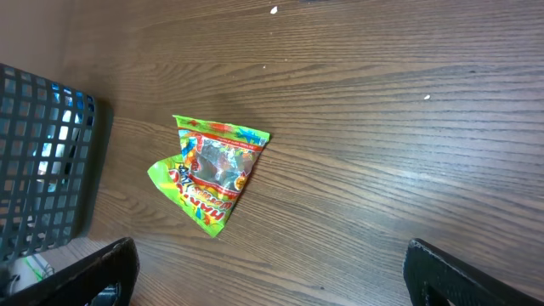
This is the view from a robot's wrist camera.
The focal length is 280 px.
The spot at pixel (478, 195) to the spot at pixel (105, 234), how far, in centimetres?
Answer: 68.3 centimetres.
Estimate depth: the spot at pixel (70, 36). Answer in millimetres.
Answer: 822 millimetres.
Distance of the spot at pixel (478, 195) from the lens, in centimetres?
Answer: 26.9 centimetres.
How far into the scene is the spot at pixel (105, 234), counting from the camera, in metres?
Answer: 0.613 metres.
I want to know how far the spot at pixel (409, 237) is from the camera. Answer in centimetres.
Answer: 29.7 centimetres.
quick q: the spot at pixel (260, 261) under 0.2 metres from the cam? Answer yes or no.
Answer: No.
